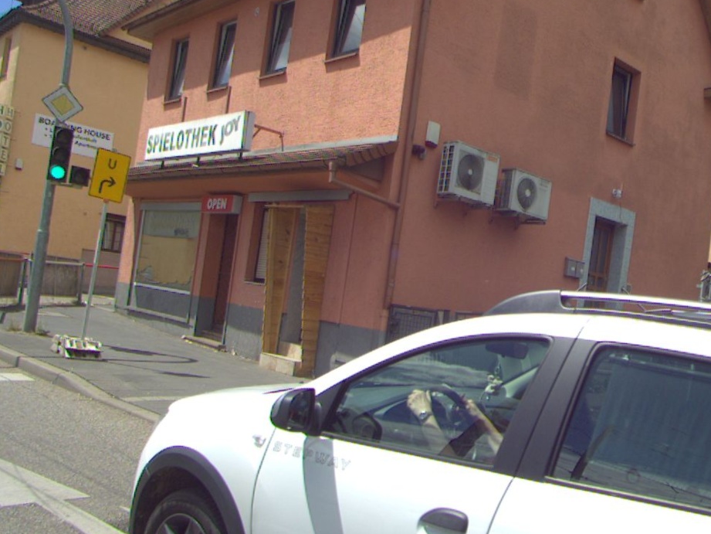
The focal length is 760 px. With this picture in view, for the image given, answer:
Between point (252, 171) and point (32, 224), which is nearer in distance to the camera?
point (252, 171)

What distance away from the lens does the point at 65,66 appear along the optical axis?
95.6ft

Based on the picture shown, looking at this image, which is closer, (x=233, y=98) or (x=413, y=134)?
(x=413, y=134)

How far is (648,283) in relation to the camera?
14346 mm

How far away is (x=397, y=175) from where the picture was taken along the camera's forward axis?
10800 millimetres

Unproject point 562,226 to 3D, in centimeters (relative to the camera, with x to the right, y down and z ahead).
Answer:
(357, -69, 1283)

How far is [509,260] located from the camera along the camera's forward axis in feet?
39.8

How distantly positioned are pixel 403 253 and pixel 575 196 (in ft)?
12.8

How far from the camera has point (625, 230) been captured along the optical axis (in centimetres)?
1392

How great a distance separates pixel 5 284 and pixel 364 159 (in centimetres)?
1008

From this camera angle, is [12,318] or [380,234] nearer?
[380,234]

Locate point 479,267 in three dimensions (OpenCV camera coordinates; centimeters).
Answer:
(193, 0, 1178)

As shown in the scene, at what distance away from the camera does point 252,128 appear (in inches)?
507

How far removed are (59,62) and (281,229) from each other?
19.5 m

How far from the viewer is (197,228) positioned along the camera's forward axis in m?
16.0

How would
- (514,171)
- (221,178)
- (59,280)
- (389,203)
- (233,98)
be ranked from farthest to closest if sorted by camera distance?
1. (59,280)
2. (233,98)
3. (221,178)
4. (514,171)
5. (389,203)

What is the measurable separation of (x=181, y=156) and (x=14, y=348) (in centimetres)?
484

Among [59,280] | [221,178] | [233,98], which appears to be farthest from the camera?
[59,280]

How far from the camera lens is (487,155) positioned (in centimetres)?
1111

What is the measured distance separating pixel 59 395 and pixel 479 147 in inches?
256

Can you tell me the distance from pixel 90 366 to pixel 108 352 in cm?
177

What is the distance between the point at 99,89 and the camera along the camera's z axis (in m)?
29.8

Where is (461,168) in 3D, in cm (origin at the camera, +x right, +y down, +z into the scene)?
(152, -136, 1086)
